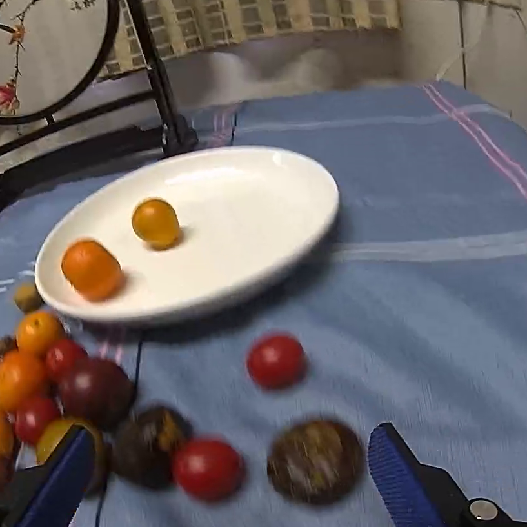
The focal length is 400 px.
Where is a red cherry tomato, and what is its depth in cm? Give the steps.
Location: (275, 362)
Edge pixels: (246, 361), (305, 361)
Size in pixels = 305 - 246 = 59 px
True size: about 3.0 cm
Distance from the camera = focal length * true size / size in pixels = 400 * 3.0 / 59 = 20.3 cm
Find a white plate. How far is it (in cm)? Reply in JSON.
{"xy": [254, 210], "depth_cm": 33.7}
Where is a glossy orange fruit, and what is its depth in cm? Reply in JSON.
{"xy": [89, 266], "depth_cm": 27.1}
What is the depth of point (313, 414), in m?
0.190
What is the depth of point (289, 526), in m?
0.152
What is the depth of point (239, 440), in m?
0.189
